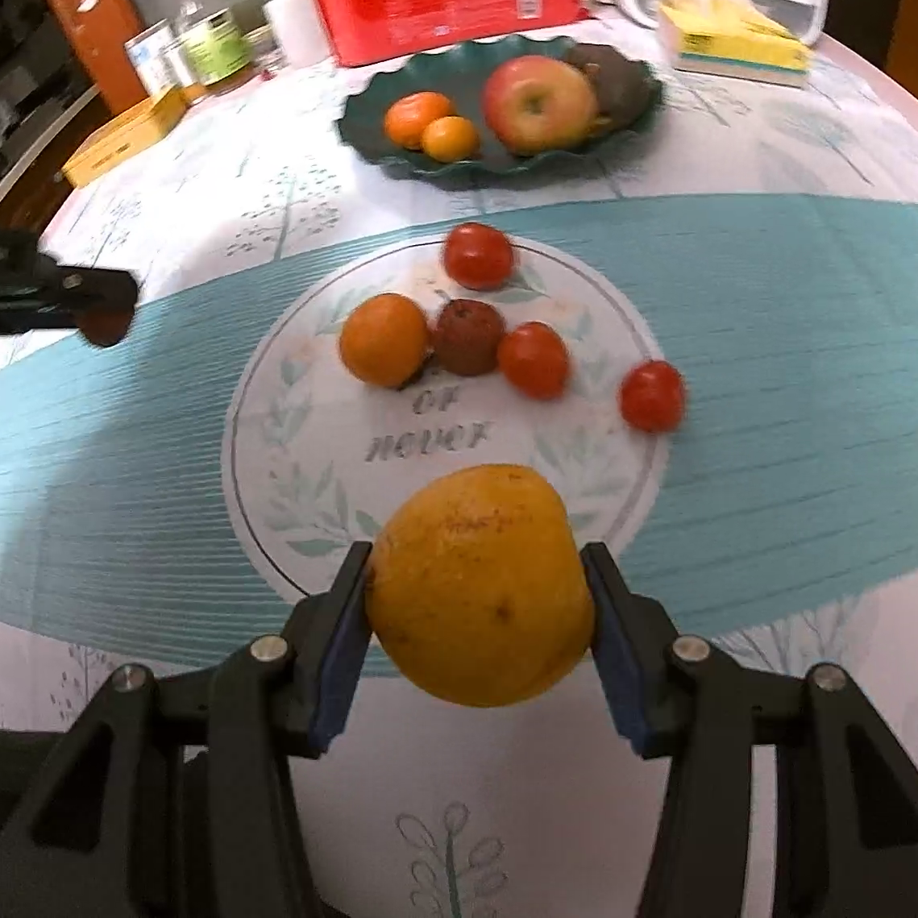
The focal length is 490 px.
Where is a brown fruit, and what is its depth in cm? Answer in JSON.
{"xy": [467, 336], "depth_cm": 19.6}
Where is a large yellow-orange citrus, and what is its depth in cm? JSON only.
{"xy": [480, 583], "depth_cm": 9.0}
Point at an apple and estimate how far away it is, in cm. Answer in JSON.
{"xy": [537, 102], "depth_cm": 23.7}
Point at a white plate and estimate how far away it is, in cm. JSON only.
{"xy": [258, 401], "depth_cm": 22.7}
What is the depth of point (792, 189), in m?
0.246
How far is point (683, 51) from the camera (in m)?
0.319
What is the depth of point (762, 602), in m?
0.151
